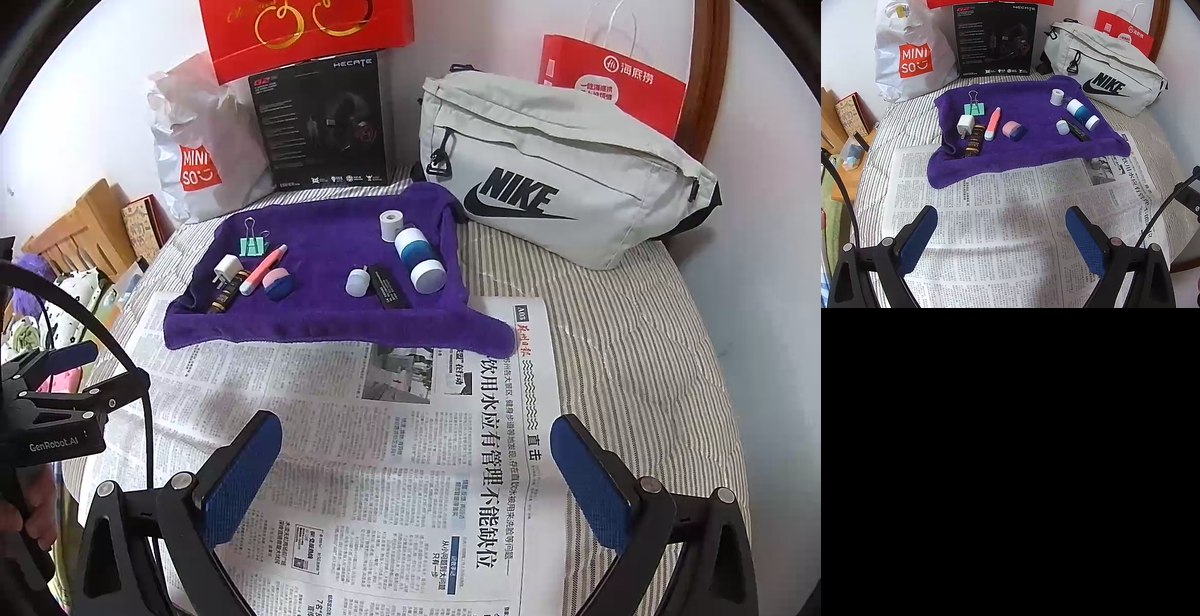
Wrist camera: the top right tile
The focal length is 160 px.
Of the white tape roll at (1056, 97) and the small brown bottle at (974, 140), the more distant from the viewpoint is the white tape roll.
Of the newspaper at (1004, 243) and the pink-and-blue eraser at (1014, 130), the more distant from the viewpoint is the pink-and-blue eraser.
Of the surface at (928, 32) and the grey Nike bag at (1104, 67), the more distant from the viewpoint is the grey Nike bag at (1104, 67).
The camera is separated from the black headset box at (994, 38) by 0.351 meters.
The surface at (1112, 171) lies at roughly 0.278 meters from the camera.
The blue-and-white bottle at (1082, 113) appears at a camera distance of 0.320 meters.
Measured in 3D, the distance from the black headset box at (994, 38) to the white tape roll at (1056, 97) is 0.225 meters.
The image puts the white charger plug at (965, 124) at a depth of 0.284 meters.
